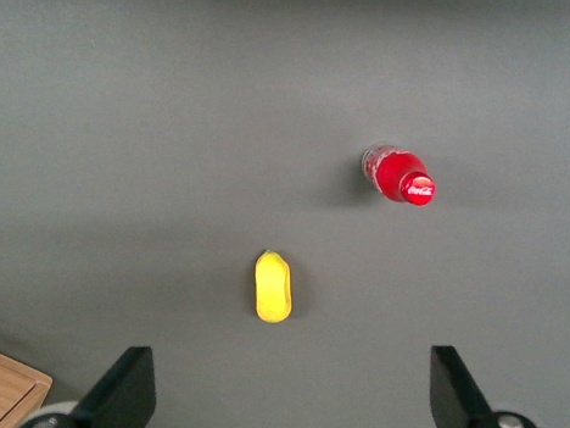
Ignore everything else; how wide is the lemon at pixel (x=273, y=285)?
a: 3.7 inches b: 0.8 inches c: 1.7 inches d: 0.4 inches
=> c
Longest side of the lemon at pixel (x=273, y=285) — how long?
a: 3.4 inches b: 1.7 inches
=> a
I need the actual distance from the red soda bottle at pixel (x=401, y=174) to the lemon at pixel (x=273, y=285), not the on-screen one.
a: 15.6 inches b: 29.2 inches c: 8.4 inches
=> c
